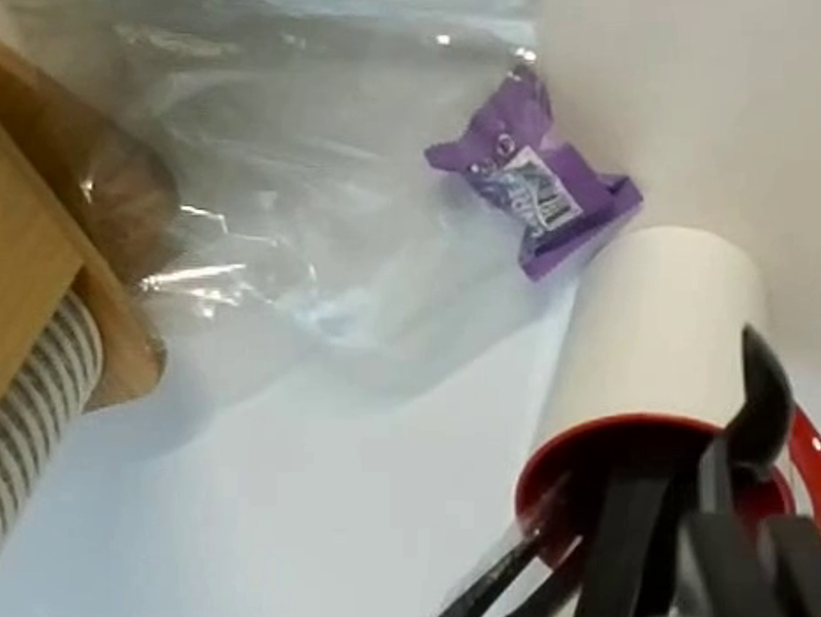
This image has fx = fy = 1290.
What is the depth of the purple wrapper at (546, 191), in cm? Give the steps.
Real size ~ 6.2 cm
Opposite edges: (475, 112), (595, 246)
Apparent size = sqrt((595 - 475)**2 + (246 - 112)**2) = 180 px
Distance = focal length * real size / apparent size = 1290 * 6.2 / 180 = 44.4 cm
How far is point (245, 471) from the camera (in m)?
0.581
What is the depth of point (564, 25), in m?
0.412
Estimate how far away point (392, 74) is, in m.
0.426
